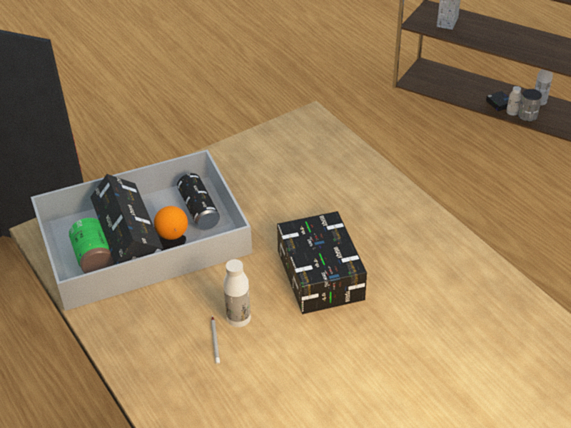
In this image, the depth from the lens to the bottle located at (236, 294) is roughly 1.56 m.
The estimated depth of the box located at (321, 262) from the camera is 1.63 m.
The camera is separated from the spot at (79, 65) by 3.78 m.
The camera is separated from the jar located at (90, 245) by 1.68 m.
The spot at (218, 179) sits 1.84 m from the camera.
